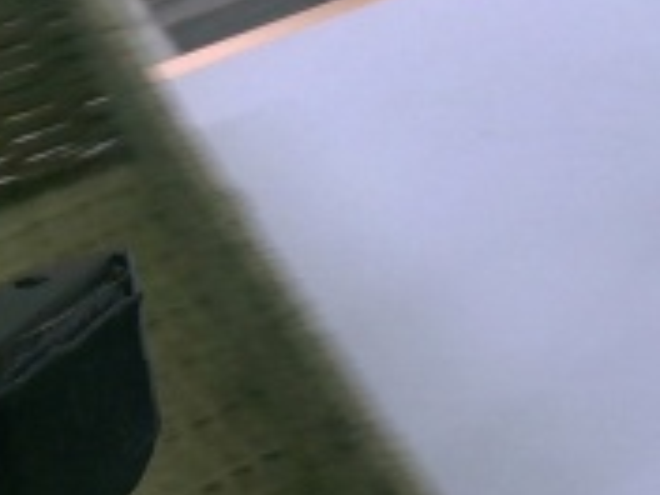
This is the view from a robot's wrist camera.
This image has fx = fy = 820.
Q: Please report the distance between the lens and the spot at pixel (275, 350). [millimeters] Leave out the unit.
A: 207
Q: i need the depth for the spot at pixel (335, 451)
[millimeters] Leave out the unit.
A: 190
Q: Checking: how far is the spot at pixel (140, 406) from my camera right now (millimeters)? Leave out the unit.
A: 89
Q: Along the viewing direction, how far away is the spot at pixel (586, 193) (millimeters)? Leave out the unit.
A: 345
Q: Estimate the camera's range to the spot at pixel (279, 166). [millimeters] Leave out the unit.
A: 384
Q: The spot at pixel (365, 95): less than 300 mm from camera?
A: No
